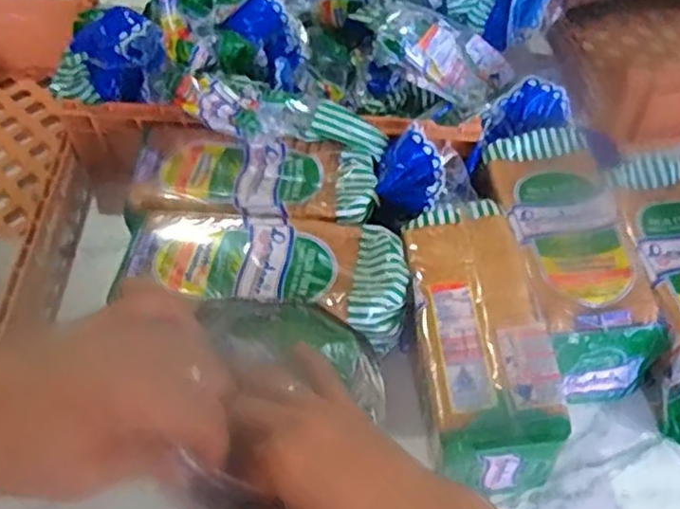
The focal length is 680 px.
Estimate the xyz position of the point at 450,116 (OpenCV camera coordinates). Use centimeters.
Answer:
(13.3, -16.7, 81.2)

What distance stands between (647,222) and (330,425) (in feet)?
1.587

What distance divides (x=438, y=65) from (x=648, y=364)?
1.360ft

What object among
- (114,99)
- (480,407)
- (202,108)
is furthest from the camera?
(114,99)

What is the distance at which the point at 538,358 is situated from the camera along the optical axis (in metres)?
0.577

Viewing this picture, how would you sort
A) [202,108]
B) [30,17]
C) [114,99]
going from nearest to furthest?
1. [202,108]
2. [114,99]
3. [30,17]

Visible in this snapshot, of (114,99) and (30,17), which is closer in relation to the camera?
(114,99)

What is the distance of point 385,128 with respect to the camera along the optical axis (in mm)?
770

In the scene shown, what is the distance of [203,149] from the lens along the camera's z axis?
2.542ft

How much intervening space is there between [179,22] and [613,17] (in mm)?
699

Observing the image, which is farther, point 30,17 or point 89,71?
point 30,17

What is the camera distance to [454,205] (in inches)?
27.07

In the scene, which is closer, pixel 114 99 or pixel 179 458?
pixel 179 458

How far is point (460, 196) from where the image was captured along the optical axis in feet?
2.266

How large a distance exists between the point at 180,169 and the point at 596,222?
0.447 meters

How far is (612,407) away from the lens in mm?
668

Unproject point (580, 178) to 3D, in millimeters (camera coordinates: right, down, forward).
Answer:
(261, -82, 721)

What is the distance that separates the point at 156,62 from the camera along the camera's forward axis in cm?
76.2

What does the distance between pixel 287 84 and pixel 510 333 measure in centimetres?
40.9

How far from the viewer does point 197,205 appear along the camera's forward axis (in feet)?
2.340

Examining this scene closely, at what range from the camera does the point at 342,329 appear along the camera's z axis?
0.432 m

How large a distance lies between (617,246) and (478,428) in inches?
9.73

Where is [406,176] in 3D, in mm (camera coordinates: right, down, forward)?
(72, -84, 725)
